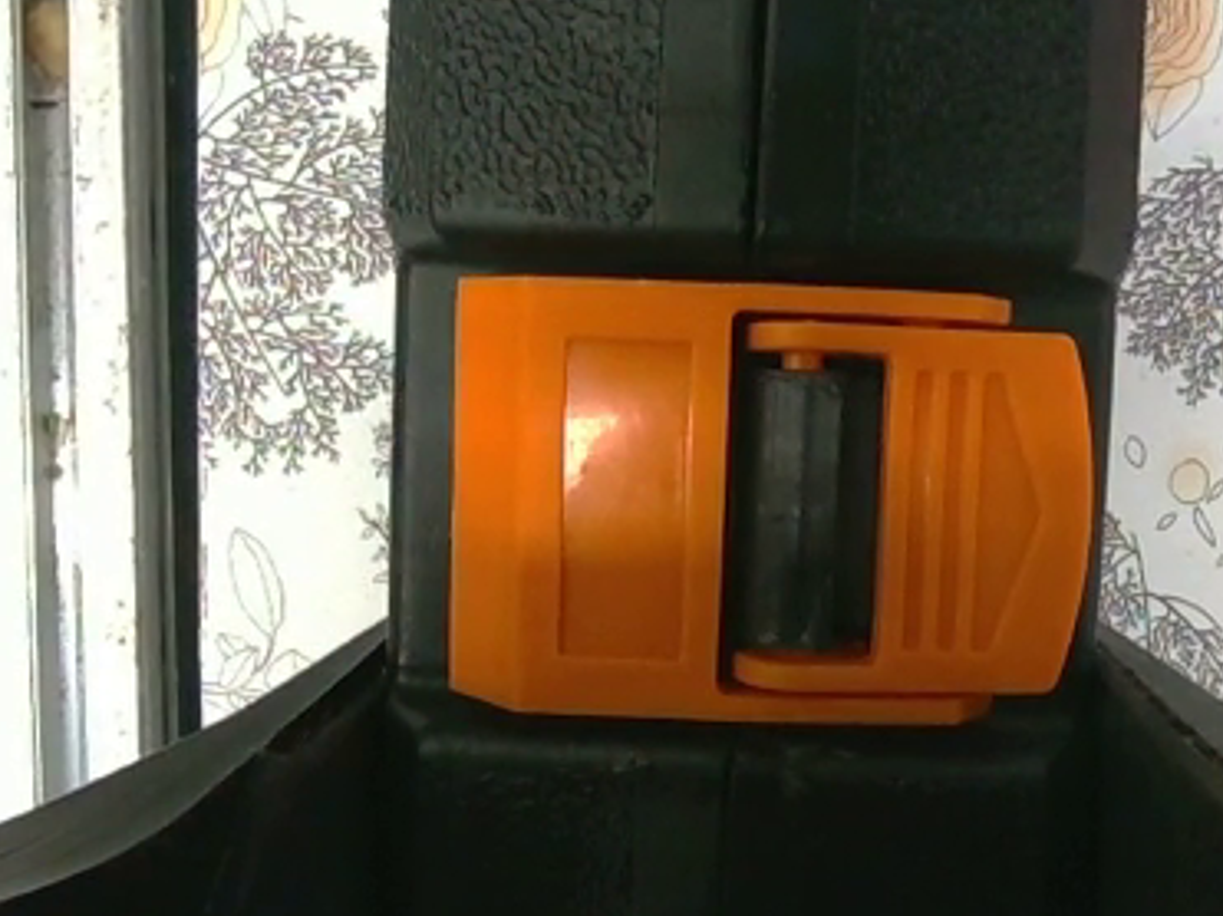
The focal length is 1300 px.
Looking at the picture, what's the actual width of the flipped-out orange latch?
roughly 0.036 meters
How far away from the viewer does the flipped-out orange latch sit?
roughly 0.106 meters
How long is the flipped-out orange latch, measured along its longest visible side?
roughly 0.054 meters
